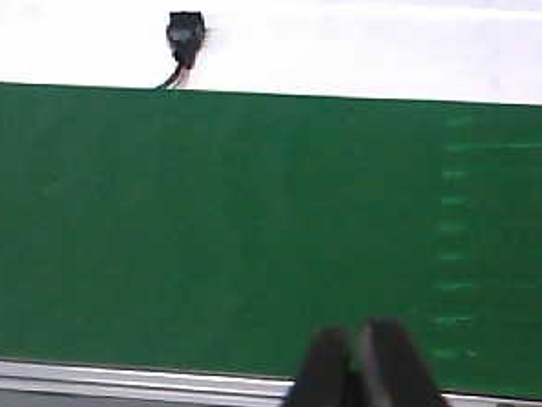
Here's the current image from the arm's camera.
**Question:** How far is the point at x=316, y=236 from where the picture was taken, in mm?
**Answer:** About 366 millimeters.

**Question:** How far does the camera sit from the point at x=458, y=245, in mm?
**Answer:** About 352 millimeters from the camera.

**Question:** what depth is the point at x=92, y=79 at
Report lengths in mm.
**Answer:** About 552 millimeters from the camera.

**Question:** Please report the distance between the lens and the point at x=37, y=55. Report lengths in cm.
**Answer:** Depth: 57.3 centimeters.

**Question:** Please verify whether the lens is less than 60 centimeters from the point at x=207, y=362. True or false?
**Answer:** true

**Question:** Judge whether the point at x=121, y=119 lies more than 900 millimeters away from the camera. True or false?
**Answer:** false

